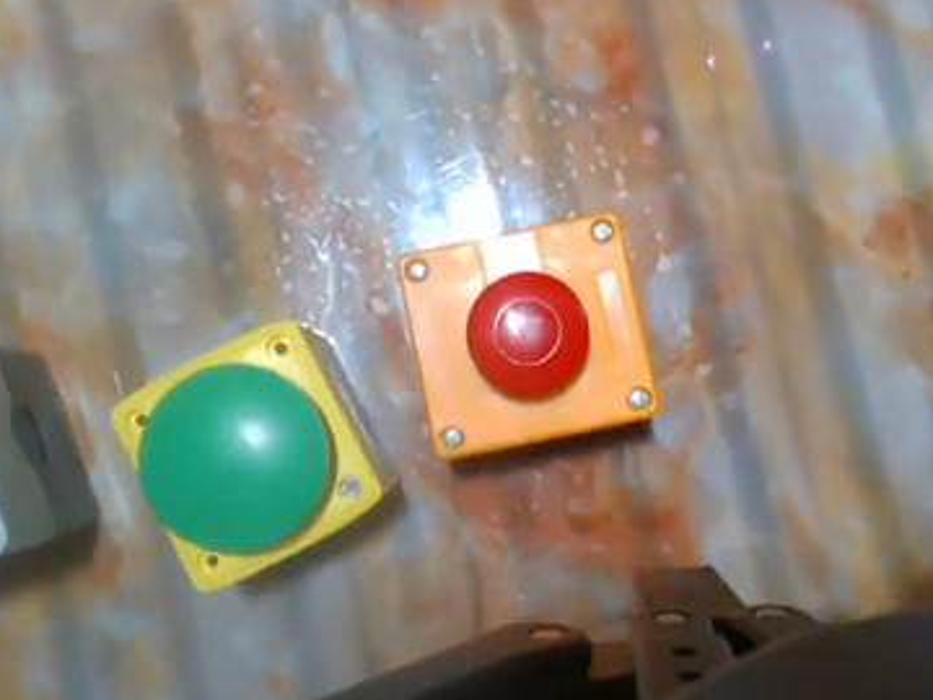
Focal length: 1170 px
Operator: Which way, right or left, would the larger green button at (234, 449) travel in the picture if someone kicked it straight away from the red button at (527, 322)?
Robot: left
Operator: From the camera's view, which side of the larger green button at (234, 449) should I push, left or right, to slide it toward the red button at (527, 322)?
Robot: left
Operator: With pixel rows counted downward from the top edge, which has the smaller row number, the larger green button at (234, 449) or the red button at (527, 322)?
Robot: the red button
